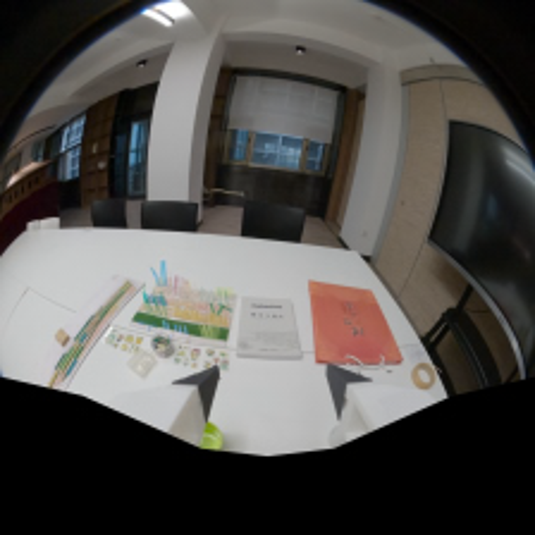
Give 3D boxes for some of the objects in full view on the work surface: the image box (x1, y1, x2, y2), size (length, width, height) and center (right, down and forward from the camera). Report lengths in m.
- tape roll: [150, 334, 174, 358]; [0.061, 0.053, 0.034]; [-0.270, 0.205, 0.460] m

